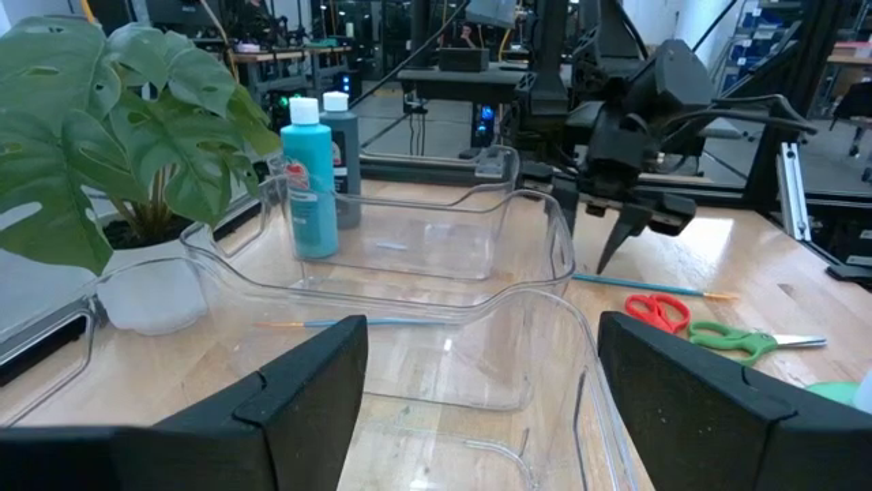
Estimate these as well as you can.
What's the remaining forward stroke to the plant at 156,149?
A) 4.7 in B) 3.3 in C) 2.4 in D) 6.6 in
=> D) 6.6 in
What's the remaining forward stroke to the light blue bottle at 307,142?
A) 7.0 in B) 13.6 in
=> B) 13.6 in
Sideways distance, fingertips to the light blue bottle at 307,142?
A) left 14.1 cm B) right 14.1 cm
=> A) left 14.1 cm
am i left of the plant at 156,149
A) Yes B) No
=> B) No
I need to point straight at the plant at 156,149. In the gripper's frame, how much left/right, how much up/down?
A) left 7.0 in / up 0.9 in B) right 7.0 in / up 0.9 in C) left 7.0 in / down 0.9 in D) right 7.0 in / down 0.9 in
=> A) left 7.0 in / up 0.9 in
